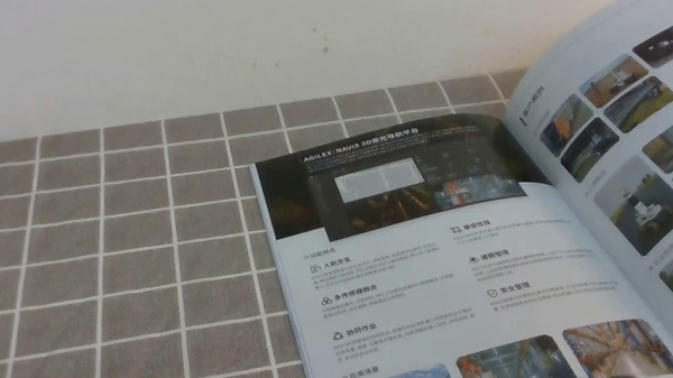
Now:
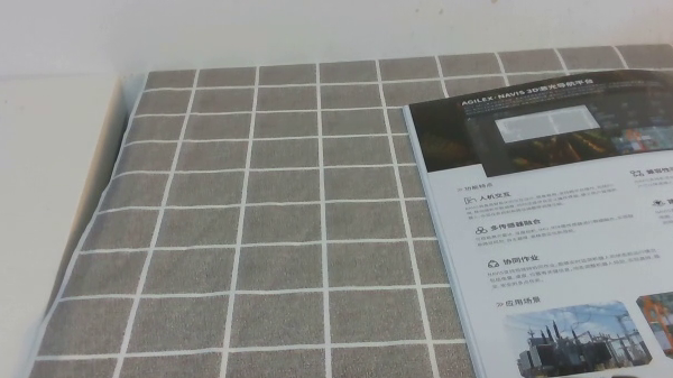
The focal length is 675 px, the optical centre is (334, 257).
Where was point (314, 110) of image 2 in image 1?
[164, 176]
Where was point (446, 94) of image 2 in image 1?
[290, 148]
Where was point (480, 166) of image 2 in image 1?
[323, 230]
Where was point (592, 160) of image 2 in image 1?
[419, 218]
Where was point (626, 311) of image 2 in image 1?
[448, 373]
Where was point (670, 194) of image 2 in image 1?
[483, 249]
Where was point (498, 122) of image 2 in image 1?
[337, 180]
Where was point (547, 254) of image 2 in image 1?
[383, 321]
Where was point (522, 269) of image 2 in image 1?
[362, 339]
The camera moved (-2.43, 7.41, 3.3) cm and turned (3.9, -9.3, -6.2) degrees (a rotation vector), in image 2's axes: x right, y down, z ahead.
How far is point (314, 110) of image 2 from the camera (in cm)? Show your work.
Match in image 1: (164, 176)
Lens distortion: small
Corrected for the turn = (164, 176) rotated by (-3.9, 9.3, 6.2) degrees = (284, 212)
Shift in y = 212 - 110 = 102 px
Pixels from centre = 212 - 257 = -45 px
Depth = (focal length · move down - pixels from centre · move ahead) / shift = (675 · 7.41 - (-45) · 3.3) / 102 = (5001.75 - (-148.5)) / 102 = 5150.25 / 102 = 50.5 cm
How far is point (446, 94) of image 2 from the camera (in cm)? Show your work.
Match in image 1: (290, 148)
Lens distortion: small
Corrected for the turn = (290, 148) rotated by (-3.9, 9.3, 6.2) degrees = (409, 196)
Shift in y = 196 - 94 = 102 px
Pixels from centre = 196 - 257 = -61 px
Depth = (focal length · move down - pixels from centre · move ahead) / shift = (675 · 7.41 - (-61) · 3.3) / 102 = (5001.75 - (-201.3)) / 102 = 5203.05 / 102 = 51.0 cm
